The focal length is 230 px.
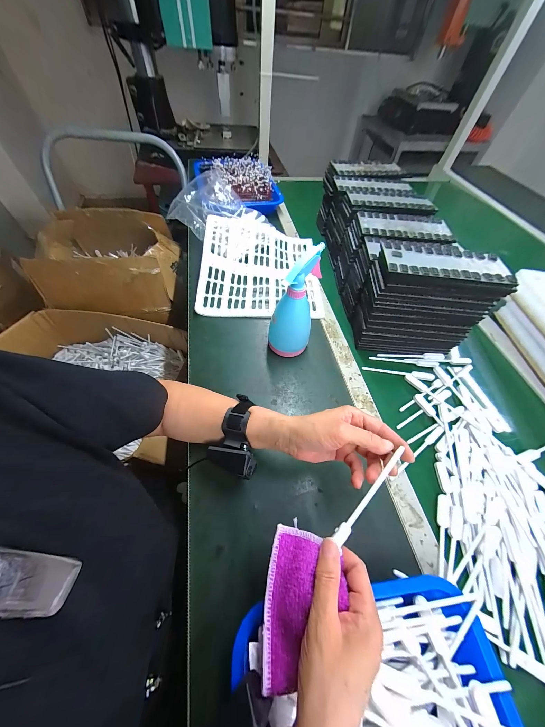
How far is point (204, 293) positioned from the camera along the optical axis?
55.0 cm

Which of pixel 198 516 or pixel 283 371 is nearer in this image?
pixel 198 516

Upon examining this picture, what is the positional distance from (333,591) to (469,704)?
0.600 feet

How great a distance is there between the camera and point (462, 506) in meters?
0.342

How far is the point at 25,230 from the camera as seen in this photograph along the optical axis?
1.481 m

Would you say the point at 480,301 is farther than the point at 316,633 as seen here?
Yes

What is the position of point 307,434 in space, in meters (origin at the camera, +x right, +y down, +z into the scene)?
(0.041, 0.084, 0.274)

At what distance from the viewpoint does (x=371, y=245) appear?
18.03 inches

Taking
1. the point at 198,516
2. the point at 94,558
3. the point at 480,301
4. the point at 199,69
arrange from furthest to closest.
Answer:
1. the point at 199,69
2. the point at 480,301
3. the point at 198,516
4. the point at 94,558

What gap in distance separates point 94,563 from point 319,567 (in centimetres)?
19.0

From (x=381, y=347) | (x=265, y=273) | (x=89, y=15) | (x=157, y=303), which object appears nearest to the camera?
(x=381, y=347)

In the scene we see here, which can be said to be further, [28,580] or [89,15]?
[89,15]

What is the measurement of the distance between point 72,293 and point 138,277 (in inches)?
8.33

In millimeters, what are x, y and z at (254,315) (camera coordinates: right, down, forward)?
(-41, -110, 537)

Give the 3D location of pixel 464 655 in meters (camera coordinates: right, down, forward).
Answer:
(0.205, 0.311, 0.247)

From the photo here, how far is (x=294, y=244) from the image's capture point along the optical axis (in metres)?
0.665

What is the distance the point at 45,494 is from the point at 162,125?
1470 millimetres

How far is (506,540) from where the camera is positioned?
1.035 ft

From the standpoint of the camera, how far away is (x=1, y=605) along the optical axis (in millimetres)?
123

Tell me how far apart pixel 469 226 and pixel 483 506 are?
50.40 inches

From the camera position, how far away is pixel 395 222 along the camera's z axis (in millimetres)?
496

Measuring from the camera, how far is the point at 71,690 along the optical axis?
6.02 inches

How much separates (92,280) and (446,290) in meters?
0.895
